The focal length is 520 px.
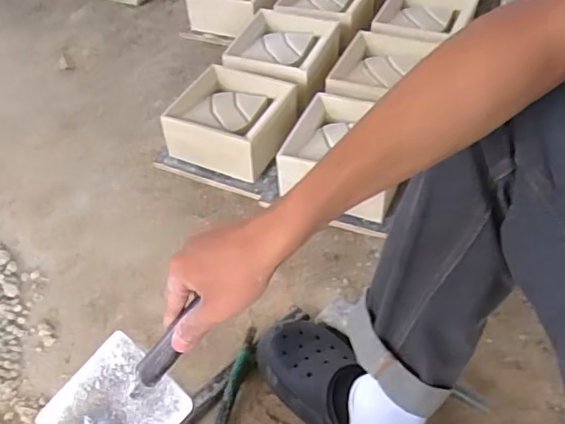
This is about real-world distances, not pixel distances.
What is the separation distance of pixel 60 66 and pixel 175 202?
0.59 m

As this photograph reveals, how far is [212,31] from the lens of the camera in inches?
55.09

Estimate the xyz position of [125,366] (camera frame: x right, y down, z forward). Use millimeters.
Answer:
(-159, 156, 512)

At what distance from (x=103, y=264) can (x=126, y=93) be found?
1.678 ft

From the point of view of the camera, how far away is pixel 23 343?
80.9 centimetres

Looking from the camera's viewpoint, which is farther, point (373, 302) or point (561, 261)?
point (373, 302)

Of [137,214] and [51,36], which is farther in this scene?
[51,36]

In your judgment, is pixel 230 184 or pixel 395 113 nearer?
pixel 395 113

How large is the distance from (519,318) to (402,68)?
0.56 metres

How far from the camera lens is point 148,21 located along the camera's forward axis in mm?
1454

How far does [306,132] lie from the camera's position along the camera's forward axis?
1.01 meters

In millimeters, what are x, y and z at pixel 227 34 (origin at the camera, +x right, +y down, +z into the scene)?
(-146, -464, 1399)

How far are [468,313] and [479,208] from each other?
110 mm

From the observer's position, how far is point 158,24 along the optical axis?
56.93 inches

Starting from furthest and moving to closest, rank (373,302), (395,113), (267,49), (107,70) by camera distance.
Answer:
(107,70) → (267,49) → (373,302) → (395,113)

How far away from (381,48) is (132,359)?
931 millimetres

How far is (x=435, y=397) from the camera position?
55.2 cm

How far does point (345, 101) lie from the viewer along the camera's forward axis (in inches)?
41.09

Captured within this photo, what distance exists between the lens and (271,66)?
3.683 feet

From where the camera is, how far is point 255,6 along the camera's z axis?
1.30 metres

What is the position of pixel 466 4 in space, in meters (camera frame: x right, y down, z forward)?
(0.461, -0.517, 1.364)

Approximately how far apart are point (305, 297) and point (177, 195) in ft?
1.15

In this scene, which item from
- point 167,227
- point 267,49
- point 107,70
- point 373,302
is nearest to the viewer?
point 373,302
